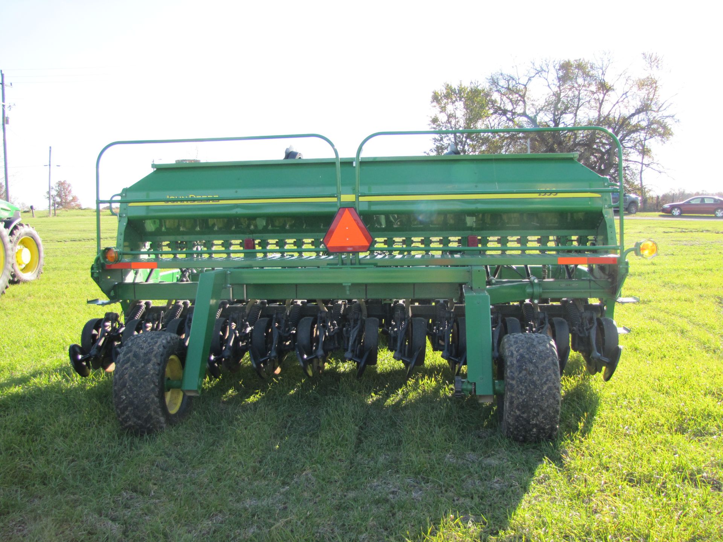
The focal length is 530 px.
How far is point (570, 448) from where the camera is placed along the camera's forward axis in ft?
10.6

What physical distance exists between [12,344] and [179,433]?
12.1 feet

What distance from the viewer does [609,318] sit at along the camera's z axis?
13.6ft

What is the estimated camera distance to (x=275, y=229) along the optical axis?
4.98 meters

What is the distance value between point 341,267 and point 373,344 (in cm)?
66

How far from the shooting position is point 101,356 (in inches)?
176

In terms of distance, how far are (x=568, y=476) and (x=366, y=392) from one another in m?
1.79

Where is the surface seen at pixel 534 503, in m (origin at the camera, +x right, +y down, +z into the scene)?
(0.87, 1.18, 2.69)

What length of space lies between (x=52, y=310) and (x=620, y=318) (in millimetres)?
7883

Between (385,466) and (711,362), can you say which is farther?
(711,362)

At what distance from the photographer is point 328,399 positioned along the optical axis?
415 centimetres

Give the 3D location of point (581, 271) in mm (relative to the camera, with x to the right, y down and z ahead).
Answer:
(2055, 9, 4961)

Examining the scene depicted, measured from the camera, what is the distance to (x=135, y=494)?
289 cm

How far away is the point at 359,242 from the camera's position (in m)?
3.82

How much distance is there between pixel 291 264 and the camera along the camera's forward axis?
13.6ft

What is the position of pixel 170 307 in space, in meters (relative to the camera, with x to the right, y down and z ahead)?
(-1.80, 0.35, 5.02)

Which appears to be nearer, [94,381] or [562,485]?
[562,485]

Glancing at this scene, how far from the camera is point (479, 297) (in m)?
3.50

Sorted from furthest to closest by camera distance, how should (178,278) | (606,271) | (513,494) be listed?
(178,278) > (606,271) > (513,494)

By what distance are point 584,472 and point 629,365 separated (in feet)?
7.51

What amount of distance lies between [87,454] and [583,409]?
334 centimetres

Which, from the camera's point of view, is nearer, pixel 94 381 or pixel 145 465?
pixel 145 465

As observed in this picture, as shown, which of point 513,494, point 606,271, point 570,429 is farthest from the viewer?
point 606,271
